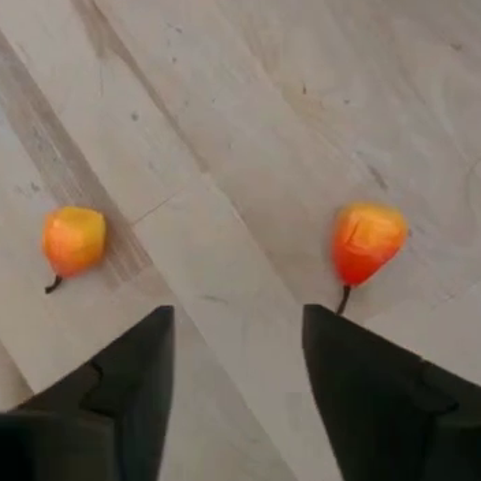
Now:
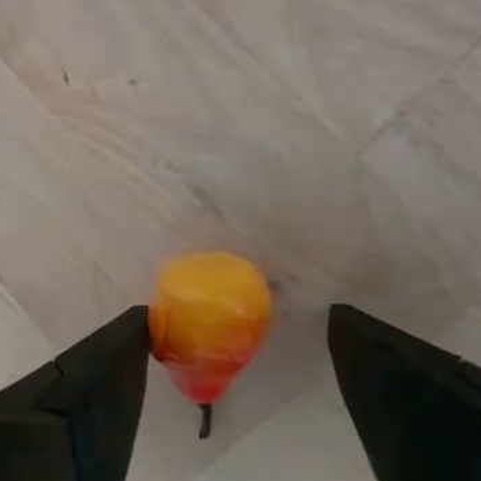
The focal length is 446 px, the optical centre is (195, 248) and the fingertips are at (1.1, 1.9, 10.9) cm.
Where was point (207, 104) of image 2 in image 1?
[389, 123]
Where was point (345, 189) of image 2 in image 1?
[459, 184]
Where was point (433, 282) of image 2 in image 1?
out of view
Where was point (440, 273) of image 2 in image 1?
out of view
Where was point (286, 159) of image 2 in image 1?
[429, 162]
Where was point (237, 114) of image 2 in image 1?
[406, 132]
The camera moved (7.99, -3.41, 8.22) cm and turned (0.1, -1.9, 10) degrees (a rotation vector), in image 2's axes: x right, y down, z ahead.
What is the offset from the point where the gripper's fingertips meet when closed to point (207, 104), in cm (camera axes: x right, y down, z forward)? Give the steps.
Same point in image 1: (389, 123)
Lens distortion: small
Without the rotation = (389, 123) rotated by (-0.1, 1.9, -10) degrees = (382, 89)
Disparity in x = 382 − 207 = 175 px
Pixels from centre = 382 − 195 = 187 px
Depth = (focal length × move right − pixels from centre × move ahead) / disparity = (446 × 7.99 − 187 × 8.22) / 175 = (3563.54 − 1537.14) / 175 = 2026.4 / 175 = 11.6 cm
Right of the camera = (x − centre x) × depth / focal length = (207 − 195) × 11.6 / 446 = 0.3 cm
Down from the camera = (y − centre y) × depth / focal length = (104 − 248) × 11.6 / 446 = -3.7 cm
Offset = (right, down, depth) − fingertips = (0.3, -3.7, 11.6) − (1.1, 1.9, 10.9) = (-0.8, -5.6, 0.7) cm
Between the fingers? no
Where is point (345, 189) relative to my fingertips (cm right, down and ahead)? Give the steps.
Same point in image 1: (459, 184)
Lens distortion: small
Without the rotation = (459, 184) rotated by (-0.1, 1.9, -10) degrees = (464, 136)
Disparity in x = 464 − 345 = 119 px
Pixels from centre = 464 − 195 = 269 px
Depth = (focal length × move right − pixels from centre × move ahead) / disparity = (446 × 7.99 − 269 × 8.22) / 119 = (3563.54 − 2211.18) / 119 = 1352.36 / 119 = 11.4 cm
Right of the camera = (x − centre x) × depth / focal length = (345 − 195) × 11.4 / 446 = 3.8 cm
Down from the camera = (y − centre y) × depth / focal length = (189 − 248) × 11.4 / 446 = -1.5 cm
Offset = (right, down, depth) − fingertips = (3.8, -1.5, 11.4) − (1.1, 1.9, 10.9) = (2.7, -3.4, 0.5) cm
Between the fingers? no
